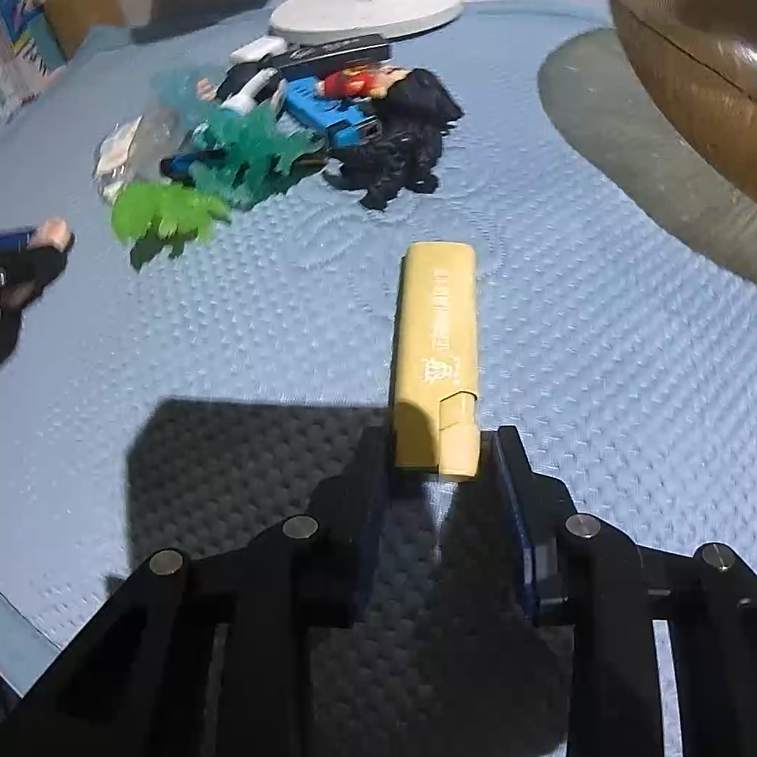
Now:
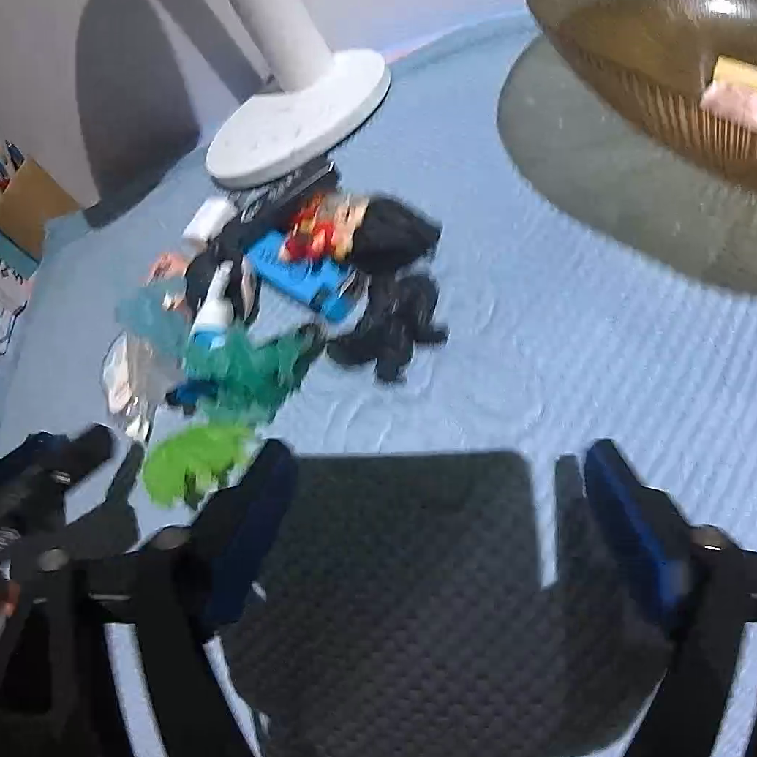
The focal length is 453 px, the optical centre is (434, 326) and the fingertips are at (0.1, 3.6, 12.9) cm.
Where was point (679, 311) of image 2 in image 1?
[642, 242]
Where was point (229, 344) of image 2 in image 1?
[249, 116]
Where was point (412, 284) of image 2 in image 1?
[426, 132]
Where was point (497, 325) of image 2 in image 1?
[482, 195]
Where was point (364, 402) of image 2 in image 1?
[341, 216]
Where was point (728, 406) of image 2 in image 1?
[663, 325]
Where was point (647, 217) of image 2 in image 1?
[638, 172]
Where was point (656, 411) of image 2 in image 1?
[598, 304]
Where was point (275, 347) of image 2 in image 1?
[287, 138]
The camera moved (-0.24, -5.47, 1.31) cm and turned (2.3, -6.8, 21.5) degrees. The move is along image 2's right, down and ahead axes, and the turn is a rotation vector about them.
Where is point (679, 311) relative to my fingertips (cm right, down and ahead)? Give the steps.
In image 1: (642, 242)
Lens distortion: too large to triangulate
Depth by eye ≈ 14.8 cm
Right of the camera ≈ 8.9 cm
Down from the camera ≈ -0.5 cm
From the fingertips = (right, down, depth) - fingertips = (8.9, -0.5, 14.8) - (0.1, 3.6, 12.9) = (8.8, -4.1, 1.9) cm
Between the fingers? no
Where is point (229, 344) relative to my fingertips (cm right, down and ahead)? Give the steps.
In image 1: (249, 116)
Lens distortion: too large to triangulate
Depth by eye ≈ 15.1 cm
Right of the camera ≈ -7.4 cm
Down from the camera ≈ 0.6 cm
From the fingertips = (right, down, depth) - fingertips = (-7.4, 0.6, 15.1) - (0.1, 3.6, 12.9) = (-7.5, -3.0, 2.2) cm
Between the fingers? no
